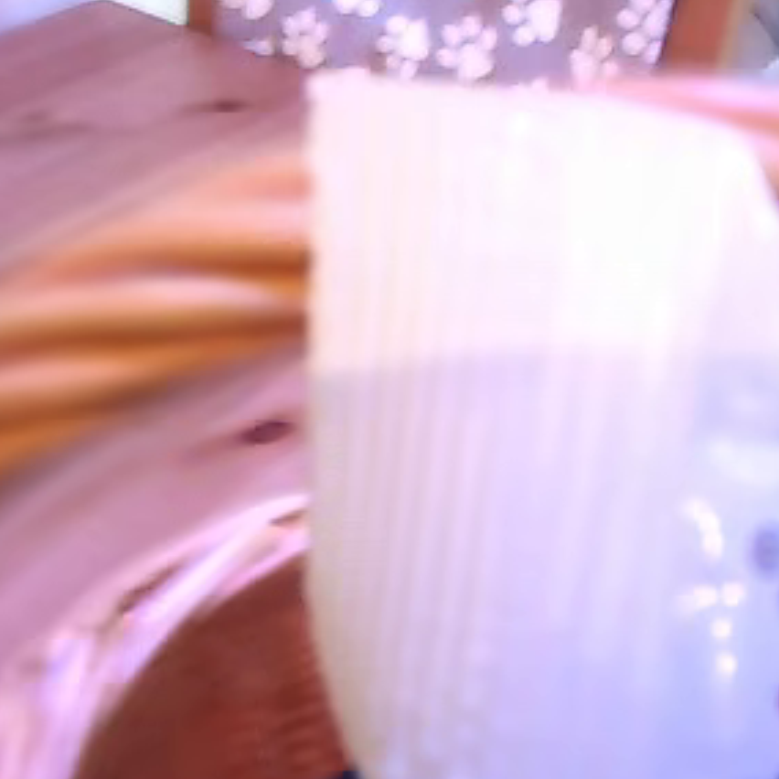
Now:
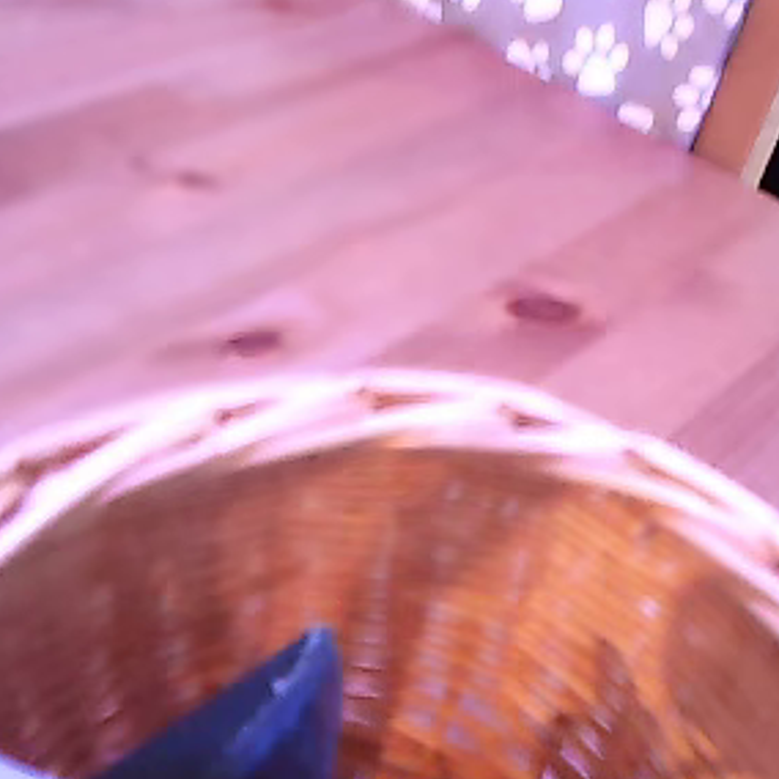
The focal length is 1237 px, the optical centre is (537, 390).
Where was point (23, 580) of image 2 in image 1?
[147, 689]
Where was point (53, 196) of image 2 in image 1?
hidden
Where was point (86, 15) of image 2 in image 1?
[52, 146]
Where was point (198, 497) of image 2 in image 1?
[277, 594]
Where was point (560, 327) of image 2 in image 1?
hidden
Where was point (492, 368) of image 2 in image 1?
hidden
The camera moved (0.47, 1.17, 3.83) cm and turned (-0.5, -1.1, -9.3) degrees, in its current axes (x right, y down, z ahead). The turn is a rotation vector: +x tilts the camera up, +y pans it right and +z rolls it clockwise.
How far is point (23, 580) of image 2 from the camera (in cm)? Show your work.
Match in image 1: (147, 689)
Lens distortion: small
With the camera's turn undone = (147, 689) rotated by (0.5, 1.1, 9.3) degrees = (132, 611)
Parallax in x = 132 - 23 = 109 px
Pixels from centre = 132 - 537 = -405 px
Depth = (focal length × move right - pixels from centre × move ahead) / parallax = (1237 × 0.47 - (-405) × 3.83) / 109 = (581.39 - (-1551.15)) / 109 = 2132.54 / 109 = 19.6 cm
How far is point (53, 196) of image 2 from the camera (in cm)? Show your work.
Match in image 1: hidden, so can't triangulate
Estimated depth ≈ 45.6 cm
